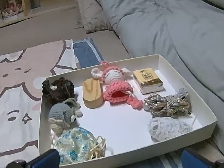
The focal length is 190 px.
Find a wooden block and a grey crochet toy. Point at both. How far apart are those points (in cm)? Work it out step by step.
Wooden block: at (92, 93), depth: about 43.3 cm
Grey crochet toy: at (63, 116), depth: about 35.9 cm
Offset across the image: about 6.7 cm
Depth offset = 43.3 - 35.9 = 7.4 cm
Total distance = sqrt(offset across the image^2 + depth offset^2) = sqrt(6.7^2 + 7.4^2) = 10.0 cm
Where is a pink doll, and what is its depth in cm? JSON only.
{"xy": [118, 85], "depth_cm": 40.9}
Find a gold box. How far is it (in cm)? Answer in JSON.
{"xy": [148, 79], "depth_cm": 45.5}
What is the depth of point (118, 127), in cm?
38.5
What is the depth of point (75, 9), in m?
1.081
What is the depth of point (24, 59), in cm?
63.3
